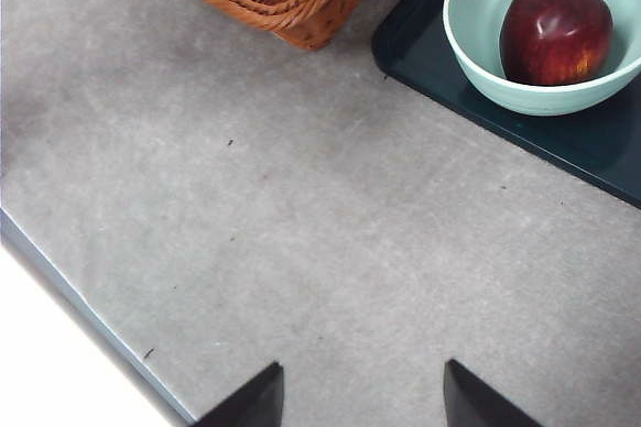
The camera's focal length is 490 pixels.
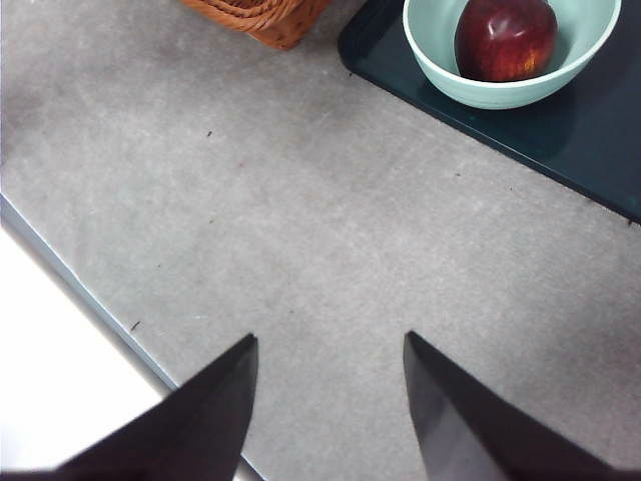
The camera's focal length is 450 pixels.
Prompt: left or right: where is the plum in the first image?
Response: Right

